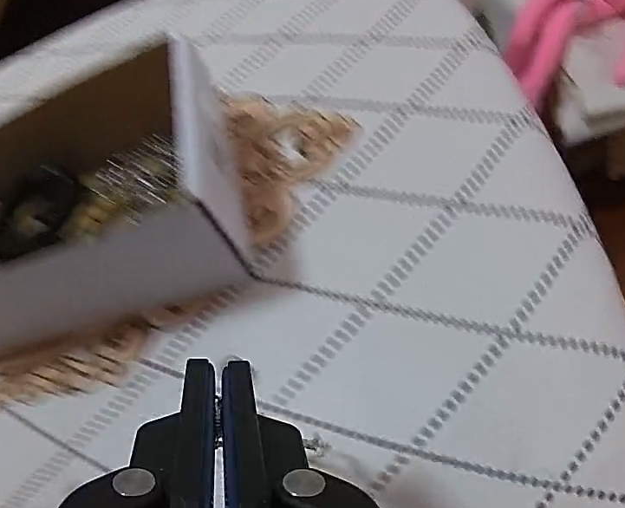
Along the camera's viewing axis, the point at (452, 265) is 9.2 inches out.
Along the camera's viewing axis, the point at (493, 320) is 8.6 inches out.
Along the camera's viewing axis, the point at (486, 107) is 10.6 inches out.
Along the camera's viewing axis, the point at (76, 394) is 9.8 inches out.
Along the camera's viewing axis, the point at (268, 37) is 13.6 inches out.
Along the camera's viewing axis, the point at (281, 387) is 8.9 inches out.
